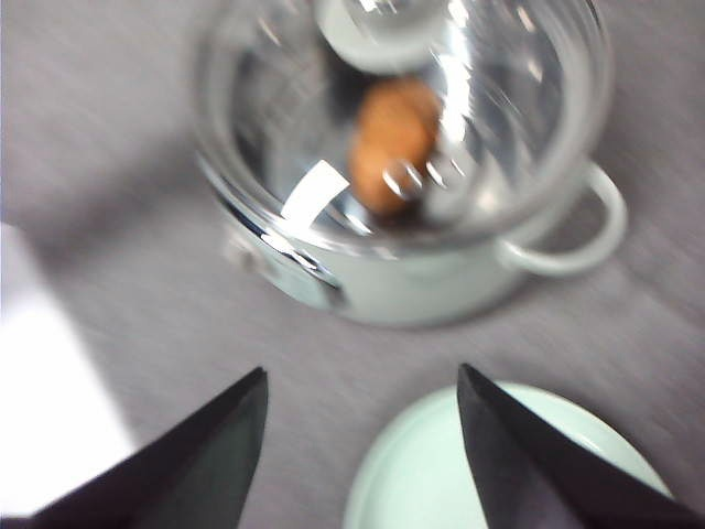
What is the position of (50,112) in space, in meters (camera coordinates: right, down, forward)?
(-0.300, -0.145, 0.482)

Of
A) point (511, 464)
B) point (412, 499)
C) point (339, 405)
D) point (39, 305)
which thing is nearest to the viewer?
point (511, 464)

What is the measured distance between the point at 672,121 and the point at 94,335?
0.506m

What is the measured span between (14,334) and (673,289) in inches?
19.96

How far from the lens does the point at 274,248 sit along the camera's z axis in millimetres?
276

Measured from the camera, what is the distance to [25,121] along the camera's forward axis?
18.88 inches

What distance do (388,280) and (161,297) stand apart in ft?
0.707

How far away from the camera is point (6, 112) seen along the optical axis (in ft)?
1.594

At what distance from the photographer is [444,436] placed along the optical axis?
33.4cm

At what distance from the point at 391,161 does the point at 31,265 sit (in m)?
0.321

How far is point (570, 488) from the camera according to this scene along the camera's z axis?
0.241 feet

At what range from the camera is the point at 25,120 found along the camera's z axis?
480mm

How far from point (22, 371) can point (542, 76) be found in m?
0.433

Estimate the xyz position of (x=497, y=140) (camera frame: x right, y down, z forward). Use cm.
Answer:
(10.2, -9.3, 37.7)

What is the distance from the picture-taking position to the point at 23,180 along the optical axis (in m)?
0.454

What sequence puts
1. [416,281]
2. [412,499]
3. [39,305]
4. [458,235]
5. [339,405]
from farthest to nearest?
[39,305] > [339,405] > [412,499] > [416,281] > [458,235]

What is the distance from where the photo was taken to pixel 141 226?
1.396ft

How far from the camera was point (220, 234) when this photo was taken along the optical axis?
416 millimetres

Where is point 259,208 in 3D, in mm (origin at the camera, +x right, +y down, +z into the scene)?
(-56, -29, 269)

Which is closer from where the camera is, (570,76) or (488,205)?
(570,76)

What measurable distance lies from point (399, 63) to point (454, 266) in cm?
10.8

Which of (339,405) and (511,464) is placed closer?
(511,464)

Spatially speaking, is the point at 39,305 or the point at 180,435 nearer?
the point at 180,435
